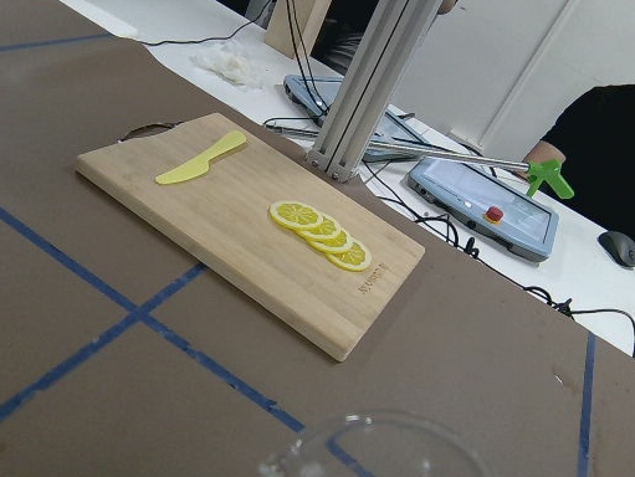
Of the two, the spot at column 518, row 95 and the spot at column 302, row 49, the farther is the spot at column 518, row 95.
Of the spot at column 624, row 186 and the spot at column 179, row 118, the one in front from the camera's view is the spot at column 179, row 118.
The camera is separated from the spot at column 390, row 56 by 67 centimetres.
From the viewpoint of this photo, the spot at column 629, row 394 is 66 centimetres away.
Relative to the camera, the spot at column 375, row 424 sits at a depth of 46 centimetres.
